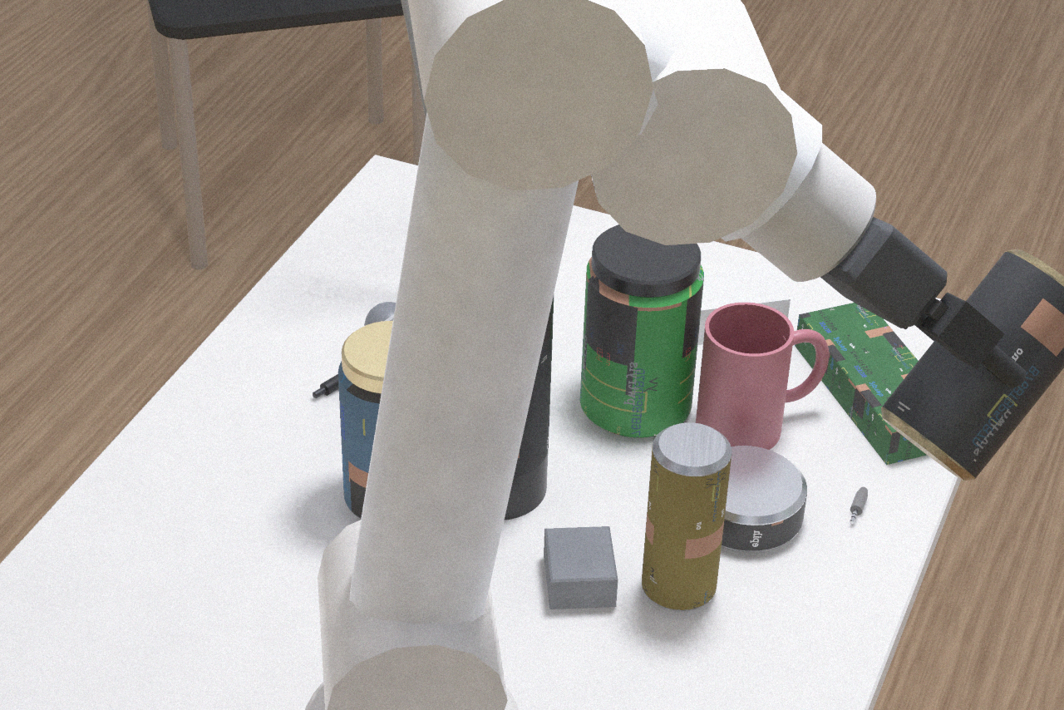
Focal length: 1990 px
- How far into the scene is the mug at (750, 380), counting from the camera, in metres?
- 1.47 m
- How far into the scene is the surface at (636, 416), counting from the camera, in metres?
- 1.51 m
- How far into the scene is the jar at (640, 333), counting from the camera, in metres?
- 1.47 m
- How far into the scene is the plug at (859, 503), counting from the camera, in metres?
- 1.47 m
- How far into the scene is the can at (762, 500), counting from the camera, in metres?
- 1.43 m
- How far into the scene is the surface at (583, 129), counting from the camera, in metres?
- 0.93 m
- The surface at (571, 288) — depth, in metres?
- 1.69 m
